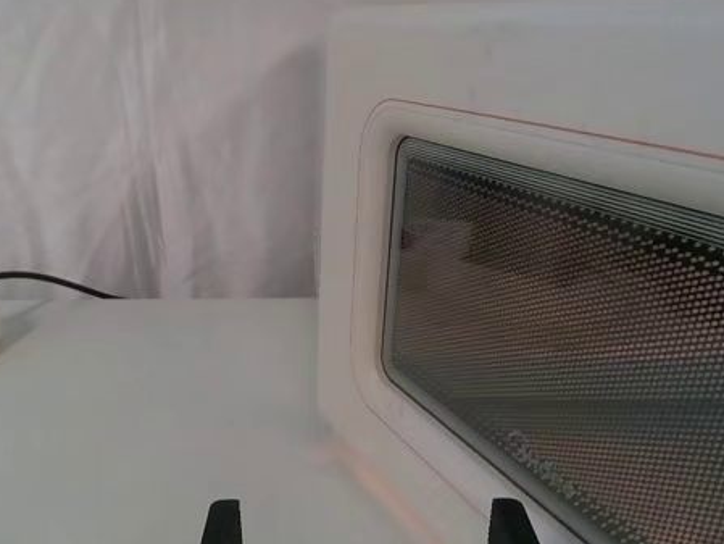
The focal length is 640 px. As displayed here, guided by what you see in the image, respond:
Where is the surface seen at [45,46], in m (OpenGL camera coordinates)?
(-0.292, 0.209, -0.583)

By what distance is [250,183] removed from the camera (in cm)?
66.1

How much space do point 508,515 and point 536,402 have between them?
7.0 cm

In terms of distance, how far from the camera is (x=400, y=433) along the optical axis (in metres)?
0.318

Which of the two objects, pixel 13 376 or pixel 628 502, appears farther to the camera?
pixel 13 376

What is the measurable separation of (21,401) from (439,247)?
0.322 metres

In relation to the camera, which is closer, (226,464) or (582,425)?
(582,425)

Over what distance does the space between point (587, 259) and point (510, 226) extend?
0.038m

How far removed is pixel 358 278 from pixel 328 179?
0.057 meters

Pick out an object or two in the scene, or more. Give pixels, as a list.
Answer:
- dark dotted window (582, 381)

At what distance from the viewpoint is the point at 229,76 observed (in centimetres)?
62.1

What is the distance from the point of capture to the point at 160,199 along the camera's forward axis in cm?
65.0

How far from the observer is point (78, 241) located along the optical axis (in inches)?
25.60

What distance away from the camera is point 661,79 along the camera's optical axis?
175 millimetres

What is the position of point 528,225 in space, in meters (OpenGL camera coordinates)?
(0.059, 0.017, -0.234)

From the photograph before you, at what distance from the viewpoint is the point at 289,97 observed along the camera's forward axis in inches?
25.09

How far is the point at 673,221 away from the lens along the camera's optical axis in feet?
0.593

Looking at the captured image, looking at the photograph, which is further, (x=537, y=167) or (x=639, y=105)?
(x=537, y=167)
